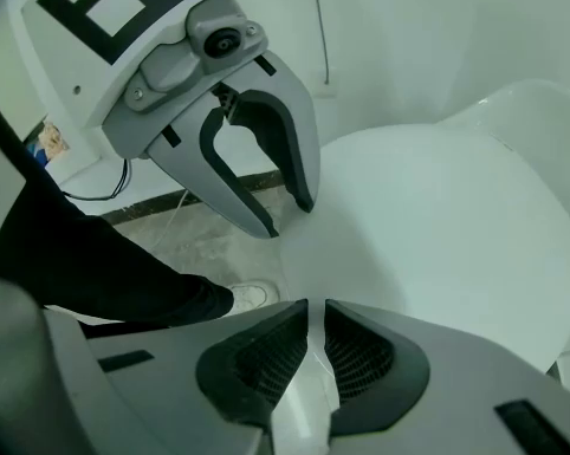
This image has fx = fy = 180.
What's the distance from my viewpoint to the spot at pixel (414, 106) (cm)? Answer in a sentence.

The spot at pixel (414, 106) appears at a camera distance of 49.1 cm.

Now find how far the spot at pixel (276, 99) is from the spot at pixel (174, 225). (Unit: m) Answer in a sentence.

In the real scene, the spot at pixel (174, 225) and the spot at pixel (276, 99) are separated by 0.737 m, point to point.

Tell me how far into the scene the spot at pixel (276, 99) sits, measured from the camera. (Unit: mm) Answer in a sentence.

In this image, the depth of the spot at pixel (276, 99) is roughly 93 mm.

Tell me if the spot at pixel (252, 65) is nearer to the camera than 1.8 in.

no

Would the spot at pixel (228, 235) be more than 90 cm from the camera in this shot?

no

